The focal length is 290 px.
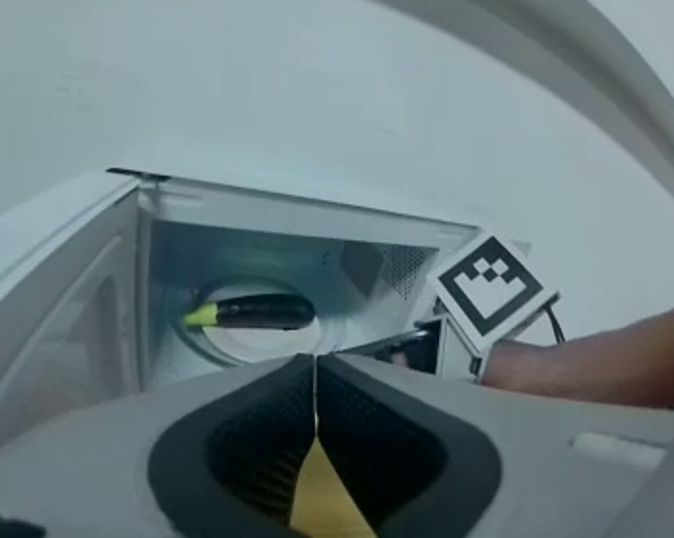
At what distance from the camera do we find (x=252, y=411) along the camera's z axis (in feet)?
0.250

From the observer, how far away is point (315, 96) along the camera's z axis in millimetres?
486

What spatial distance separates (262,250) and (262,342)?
201mm

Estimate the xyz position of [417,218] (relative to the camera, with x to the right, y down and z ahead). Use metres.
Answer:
(0.078, -0.048, 0.272)

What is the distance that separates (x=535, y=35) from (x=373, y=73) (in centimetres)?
43.3

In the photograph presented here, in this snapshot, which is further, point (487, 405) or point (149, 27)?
point (149, 27)

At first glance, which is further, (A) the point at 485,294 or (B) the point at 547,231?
(B) the point at 547,231

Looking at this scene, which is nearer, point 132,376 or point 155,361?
point 132,376

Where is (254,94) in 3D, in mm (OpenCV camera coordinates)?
(-155, -329, 467)

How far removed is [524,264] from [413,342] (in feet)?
0.309

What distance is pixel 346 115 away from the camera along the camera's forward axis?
51.2cm

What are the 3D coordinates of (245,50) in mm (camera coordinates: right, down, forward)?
(-169, -405, 425)

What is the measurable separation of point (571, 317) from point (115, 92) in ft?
4.932

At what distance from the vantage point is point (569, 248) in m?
0.767

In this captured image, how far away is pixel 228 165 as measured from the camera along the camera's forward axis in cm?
52.3

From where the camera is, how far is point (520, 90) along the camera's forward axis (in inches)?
20.85

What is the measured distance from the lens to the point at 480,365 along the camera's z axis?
0.175 metres

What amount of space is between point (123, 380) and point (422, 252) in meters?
0.316

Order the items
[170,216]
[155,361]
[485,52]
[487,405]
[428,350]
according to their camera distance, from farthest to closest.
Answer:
[485,52], [155,361], [428,350], [170,216], [487,405]

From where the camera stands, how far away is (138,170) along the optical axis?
0.147m

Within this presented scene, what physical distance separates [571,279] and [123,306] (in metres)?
1.131

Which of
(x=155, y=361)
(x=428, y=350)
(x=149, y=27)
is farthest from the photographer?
(x=149, y=27)

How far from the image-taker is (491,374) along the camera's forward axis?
0.183m
